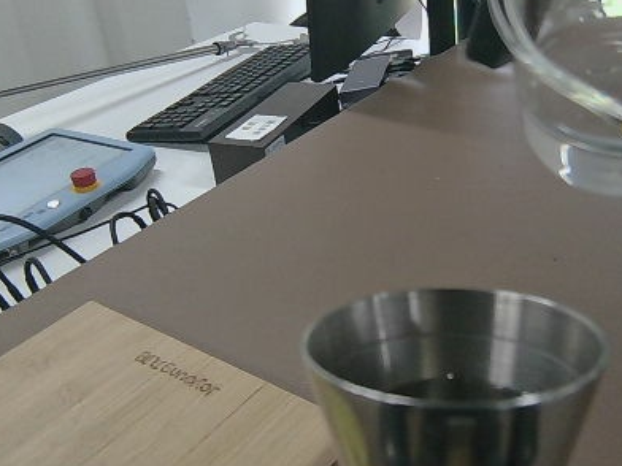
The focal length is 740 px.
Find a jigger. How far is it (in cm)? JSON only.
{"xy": [432, 408], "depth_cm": 17.6}
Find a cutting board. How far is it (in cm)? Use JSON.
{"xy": [108, 452], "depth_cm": 40.7}
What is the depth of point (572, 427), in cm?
19.6
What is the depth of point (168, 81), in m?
1.347
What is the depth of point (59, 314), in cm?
55.1
